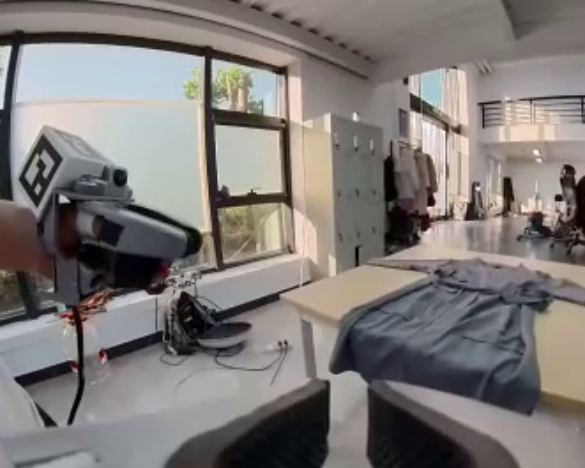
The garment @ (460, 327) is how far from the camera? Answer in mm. 508 mm
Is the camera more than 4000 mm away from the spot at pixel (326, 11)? nope
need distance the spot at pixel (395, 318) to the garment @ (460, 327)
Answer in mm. 163 mm
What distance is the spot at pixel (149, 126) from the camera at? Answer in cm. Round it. 223 cm
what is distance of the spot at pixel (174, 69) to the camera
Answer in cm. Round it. 227 cm
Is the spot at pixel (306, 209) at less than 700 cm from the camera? yep
